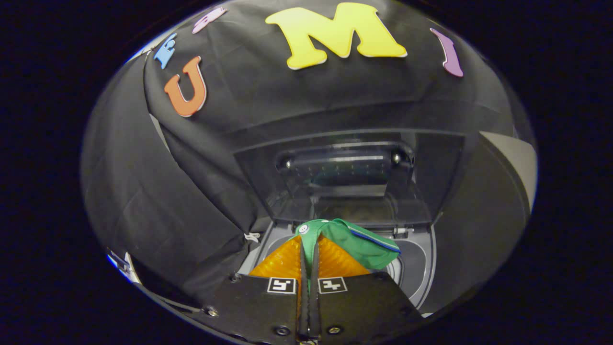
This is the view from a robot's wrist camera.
- farther from viewpoint point x=429, y=115 vs the square black-and-white marker located at x=281, y=285: Point x=429, y=115
- depth to point x=242, y=225: 38.2 in
- which nearer point x=322, y=272 vs point x=219, y=182: Point x=322, y=272
- which farther point x=347, y=121 vs point x=350, y=70: Point x=347, y=121
